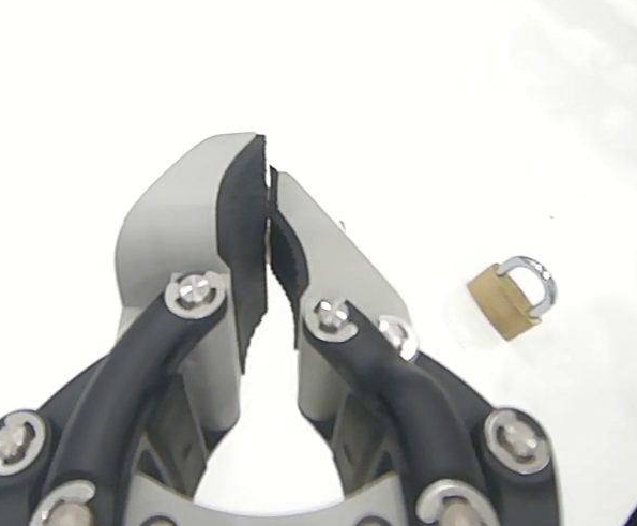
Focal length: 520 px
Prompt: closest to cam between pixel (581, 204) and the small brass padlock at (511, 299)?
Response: Should be the small brass padlock at (511, 299).

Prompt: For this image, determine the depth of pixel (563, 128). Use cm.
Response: I'd say 46.7 centimeters.

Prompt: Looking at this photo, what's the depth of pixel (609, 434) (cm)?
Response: Estimated at 34.7 centimeters.

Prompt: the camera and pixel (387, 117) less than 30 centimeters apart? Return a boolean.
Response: false

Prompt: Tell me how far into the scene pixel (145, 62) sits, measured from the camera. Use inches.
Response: Roughly 15.3 inches.

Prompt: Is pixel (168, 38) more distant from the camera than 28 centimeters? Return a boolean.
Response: true

